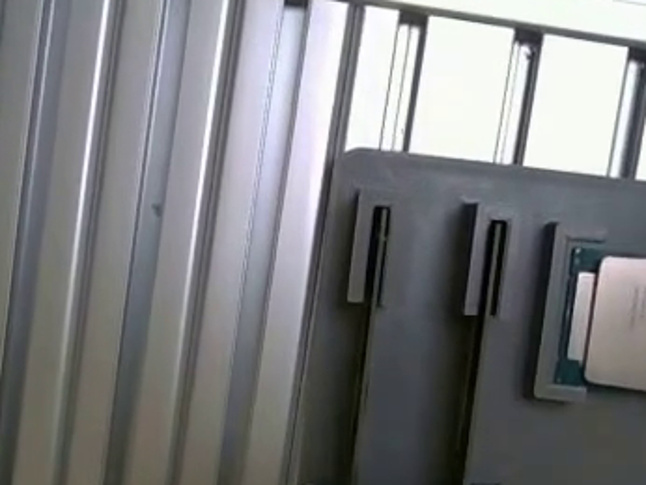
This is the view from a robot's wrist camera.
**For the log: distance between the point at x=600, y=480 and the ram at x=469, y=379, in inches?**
Straight line: 2.3 inches.

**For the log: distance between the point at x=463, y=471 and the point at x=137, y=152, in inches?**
Straight line: 6.1 inches.

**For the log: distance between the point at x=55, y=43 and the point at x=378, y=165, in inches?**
Straight line: 4.7 inches.

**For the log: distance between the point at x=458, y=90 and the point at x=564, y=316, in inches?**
Straight line: 3.3 inches.

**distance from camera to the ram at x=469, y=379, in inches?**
Looks like 9.5 inches.

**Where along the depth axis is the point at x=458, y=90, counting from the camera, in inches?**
It's roughly 10.1 inches from the lens.

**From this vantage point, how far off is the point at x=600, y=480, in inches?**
9.6 inches.

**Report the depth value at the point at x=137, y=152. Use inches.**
The depth is 10.2 inches.

